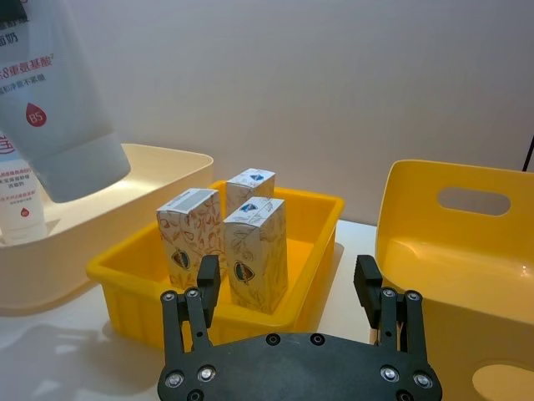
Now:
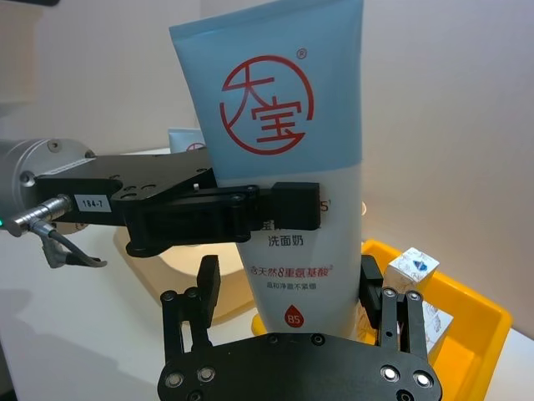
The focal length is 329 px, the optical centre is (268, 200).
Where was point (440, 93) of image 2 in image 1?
[242, 34]
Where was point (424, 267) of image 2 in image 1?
[260, 178]
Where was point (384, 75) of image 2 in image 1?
[191, 29]
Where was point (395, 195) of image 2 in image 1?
[235, 141]
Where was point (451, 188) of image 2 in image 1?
[277, 117]
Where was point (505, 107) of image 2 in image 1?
[292, 32]
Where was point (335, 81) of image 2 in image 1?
out of view
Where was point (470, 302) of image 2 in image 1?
[311, 201]
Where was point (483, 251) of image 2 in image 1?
[318, 165]
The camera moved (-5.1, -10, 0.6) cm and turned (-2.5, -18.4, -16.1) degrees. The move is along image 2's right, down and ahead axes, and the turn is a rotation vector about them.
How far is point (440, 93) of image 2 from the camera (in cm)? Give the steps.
Match in image 1: (242, 34)
Lens distortion: small
Corrected for the turn = (242, 34) rotated by (2.5, 18.4, 16.1) degrees = (402, 21)
Disparity in y = 21 - 93 = -72 px
Pixels from centre = 21 - 200 = -179 px
Depth = (focal length * move down - pixels from centre * move ahead) / disparity = (329 * (-10) - (-179) * 0.6) / (-72) = (-3290 - (-107.4)) / (-72) = -3182.6 / (-72) = 44.2 cm
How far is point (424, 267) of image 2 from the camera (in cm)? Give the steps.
Match in image 1: (260, 178)
Lens distortion: small
Corrected for the turn = (260, 178) rotated by (2.5, 18.4, 16.1) degrees = (376, 176)
Disparity in y = 176 - 267 = -91 px
Pixels from centre = 176 - 200 = -24 px
Depth = (focal length * move down - pixels from centre * move ahead) / disparity = (329 * (-10) - (-24) * 0.6) / (-91) = (-3290 - (-14.4)) / (-91) = -3275.6 / (-91) = 36.0 cm
